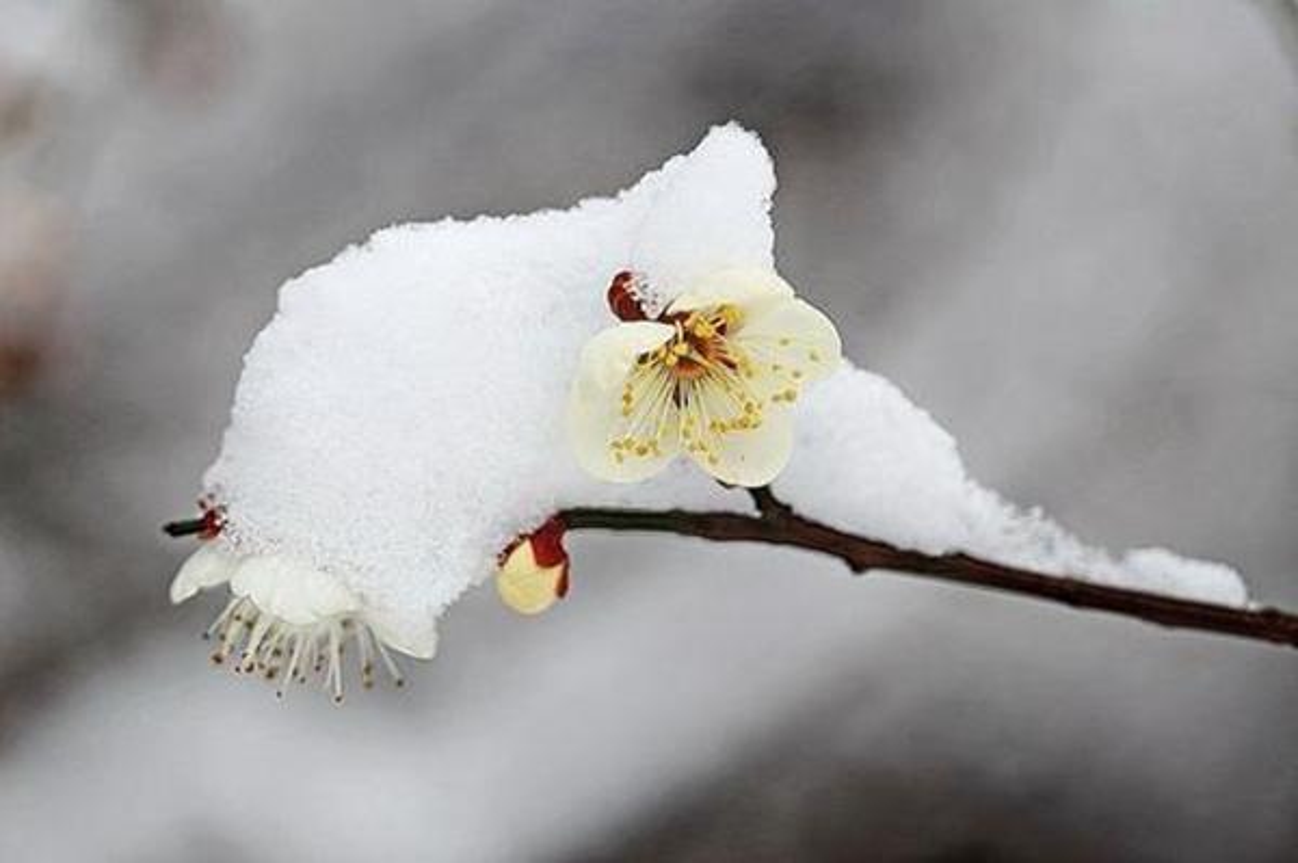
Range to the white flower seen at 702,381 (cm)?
26.5 cm
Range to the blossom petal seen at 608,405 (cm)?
25.6 cm
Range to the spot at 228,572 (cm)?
27.0 cm
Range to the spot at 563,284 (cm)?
27.0 cm
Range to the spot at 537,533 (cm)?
26.7 cm
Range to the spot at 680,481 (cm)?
28.7 cm
